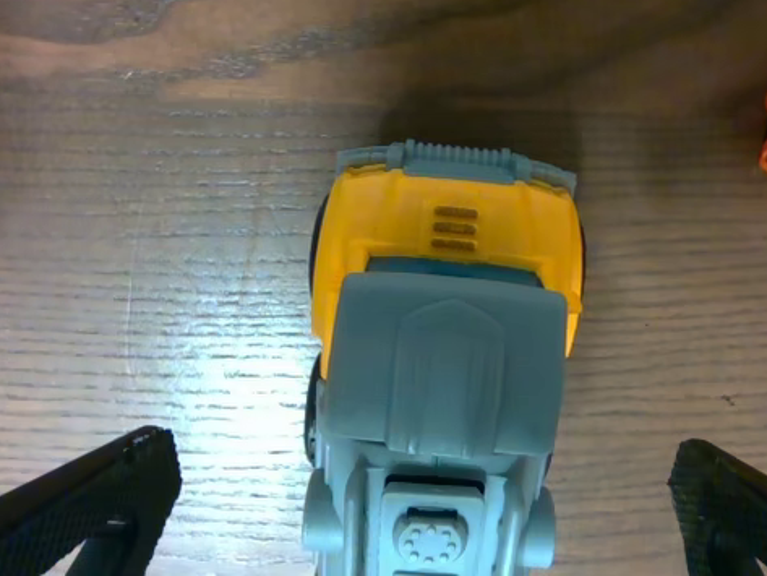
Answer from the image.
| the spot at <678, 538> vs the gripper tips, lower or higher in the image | lower |
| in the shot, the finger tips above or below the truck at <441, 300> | below |
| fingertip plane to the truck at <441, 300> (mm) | 6 |
